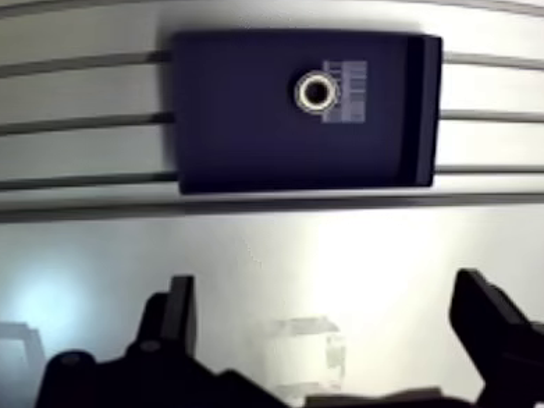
please estimate depth for the bearing near (313, 91)
Measure in inches.
16
I want to know how far the bare table near (35, 236) is from point (302, 273). Measure in inches.
9
Is distance camera to the bare table near (35, 236) smaller than 30 inches?
Yep.
